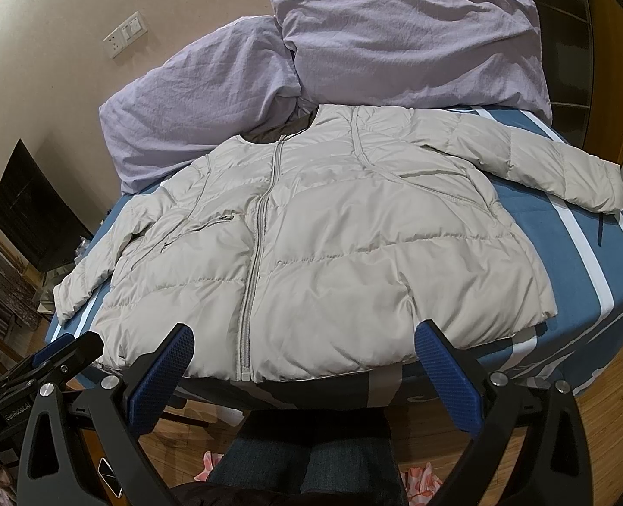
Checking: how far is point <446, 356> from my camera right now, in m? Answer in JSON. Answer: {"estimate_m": 0.080}
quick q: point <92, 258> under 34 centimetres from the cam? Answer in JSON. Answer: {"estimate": false}
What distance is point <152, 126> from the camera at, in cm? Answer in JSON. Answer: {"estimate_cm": 53.9}
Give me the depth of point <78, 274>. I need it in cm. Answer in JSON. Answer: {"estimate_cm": 42.5}
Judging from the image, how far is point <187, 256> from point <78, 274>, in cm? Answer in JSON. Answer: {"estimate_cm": 40.8}
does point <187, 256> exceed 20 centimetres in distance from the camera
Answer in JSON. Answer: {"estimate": true}
